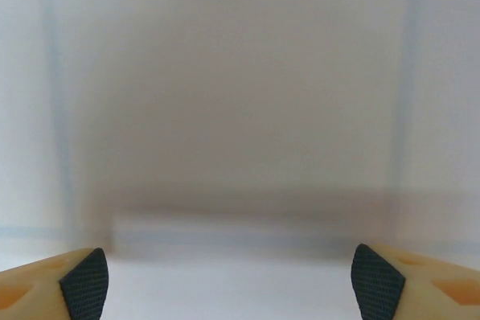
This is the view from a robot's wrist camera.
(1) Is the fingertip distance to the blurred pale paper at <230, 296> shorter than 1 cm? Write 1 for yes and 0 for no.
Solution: 0
